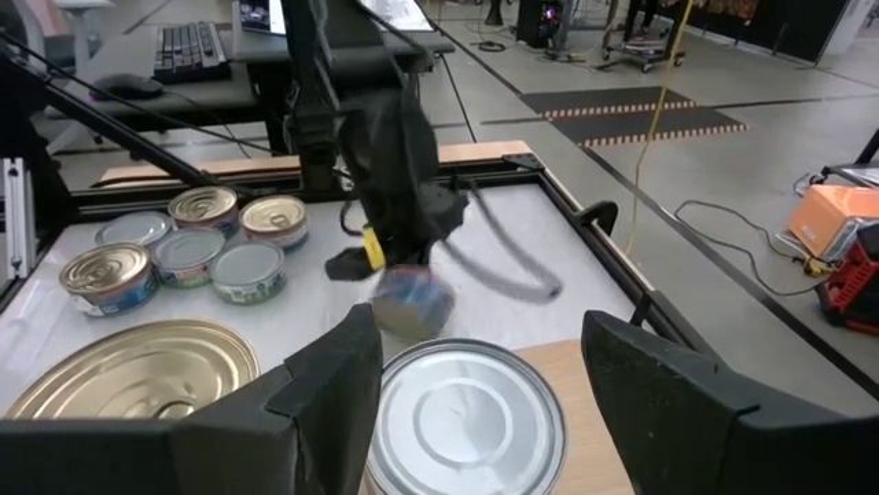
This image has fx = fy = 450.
Quick one: lateral offset from the jaws to the gold lid seen at 154,371? Report lengths in centimeters. Return JSON. Use signs: + is right.
Answer: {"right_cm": -12.5}
Is moving up or moving down in the wrist cam view what aims the gripper at the gold lid seen at 154,371? Return JSON.
Answer: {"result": "down"}
How much approach distance remains between the fingertips and the gold lid seen at 154,371? Report lengths in centimeters. Return JSON.
Answer: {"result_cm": 5.1}
